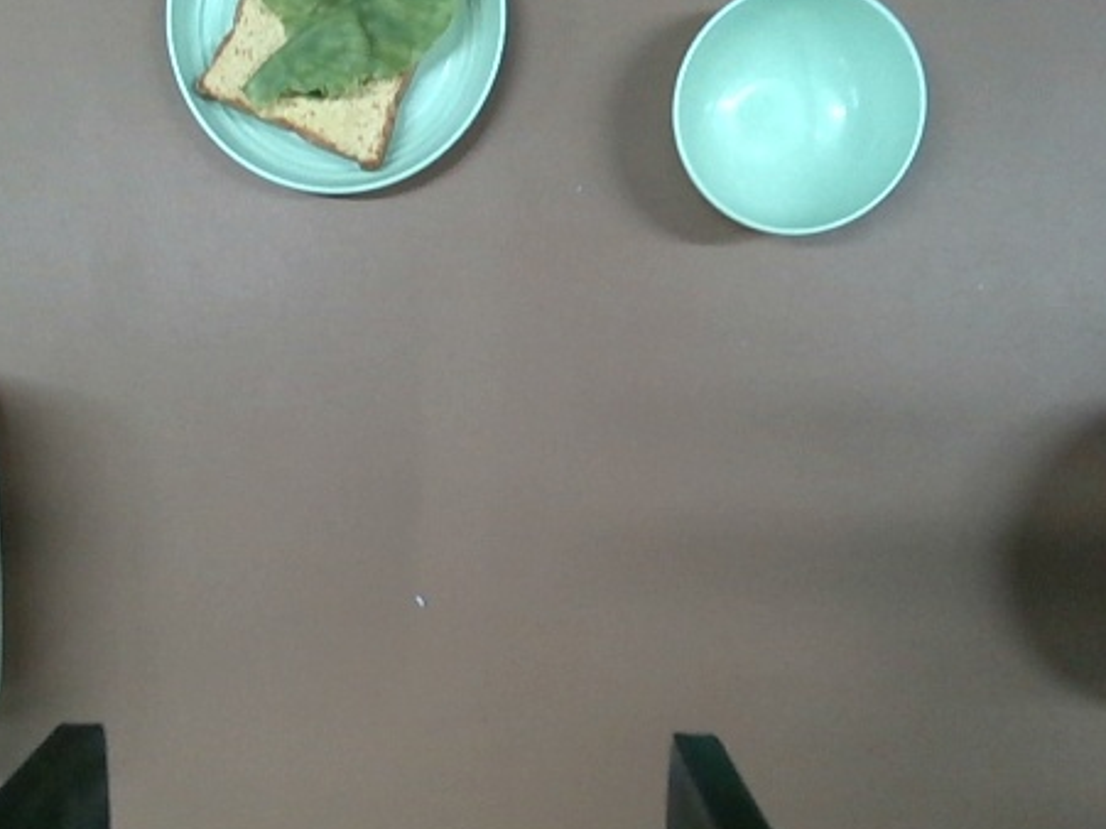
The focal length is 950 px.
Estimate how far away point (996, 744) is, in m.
0.603
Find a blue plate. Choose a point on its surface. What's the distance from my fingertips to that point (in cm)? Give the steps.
Where the fingertips would meet: at (389, 784), depth ~ 16.4 cm
Blue plate: at (454, 77), depth ~ 55.9 cm
Forward = object depth - fingertip depth = 55.9 - 16.4 = 39.5 cm
Right of the fingertips ~ 1.4 cm
Down from the fingertips ~ -26.7 cm
Total distance = sqrt(forward**2 + right**2 + down**2) = sqrt(39.5**2 + 1.4**2 + (-26.7)**2) = 47.7 cm
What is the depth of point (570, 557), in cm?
60.2
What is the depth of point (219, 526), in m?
0.612
